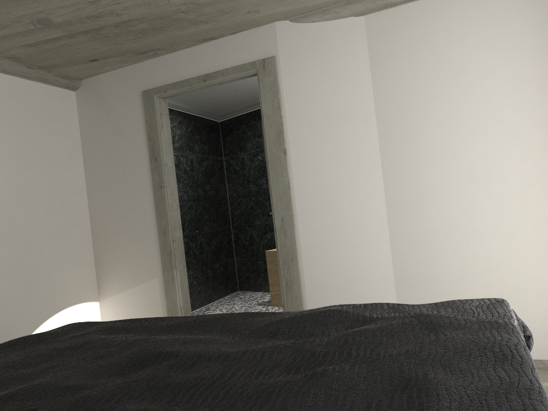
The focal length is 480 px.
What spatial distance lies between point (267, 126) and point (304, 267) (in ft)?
3.98

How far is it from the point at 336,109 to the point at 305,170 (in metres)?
0.55

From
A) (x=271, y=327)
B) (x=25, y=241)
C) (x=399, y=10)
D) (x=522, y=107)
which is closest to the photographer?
(x=271, y=327)

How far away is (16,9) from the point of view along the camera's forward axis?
3516 millimetres

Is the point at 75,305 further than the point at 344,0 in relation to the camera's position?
Yes

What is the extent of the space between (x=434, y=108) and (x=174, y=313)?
3015 millimetres

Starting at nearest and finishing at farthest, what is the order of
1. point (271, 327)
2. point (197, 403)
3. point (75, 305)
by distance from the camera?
1. point (197, 403)
2. point (271, 327)
3. point (75, 305)

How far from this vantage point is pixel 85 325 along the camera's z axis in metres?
2.57

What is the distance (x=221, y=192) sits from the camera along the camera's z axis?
25.8 feet

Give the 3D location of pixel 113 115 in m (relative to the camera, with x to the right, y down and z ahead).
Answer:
(-1.56, -0.89, 5.01)

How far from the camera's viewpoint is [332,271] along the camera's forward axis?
3.86 metres

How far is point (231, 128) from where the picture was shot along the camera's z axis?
786cm

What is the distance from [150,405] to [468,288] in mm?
2710

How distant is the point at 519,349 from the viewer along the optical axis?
1252 millimetres

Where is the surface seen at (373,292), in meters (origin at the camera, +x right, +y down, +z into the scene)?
(0.79, 0.69, 3.74)

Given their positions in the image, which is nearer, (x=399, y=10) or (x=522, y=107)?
(x=522, y=107)

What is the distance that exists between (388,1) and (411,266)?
2017 millimetres

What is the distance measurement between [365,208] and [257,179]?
387 centimetres

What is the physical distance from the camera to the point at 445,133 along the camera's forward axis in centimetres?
340

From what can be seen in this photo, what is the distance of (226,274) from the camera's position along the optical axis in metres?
7.75

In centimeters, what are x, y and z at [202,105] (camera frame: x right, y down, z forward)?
(-99, -141, 693)

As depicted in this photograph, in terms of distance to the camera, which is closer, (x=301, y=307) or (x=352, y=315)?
(x=352, y=315)

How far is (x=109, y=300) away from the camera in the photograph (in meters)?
5.17
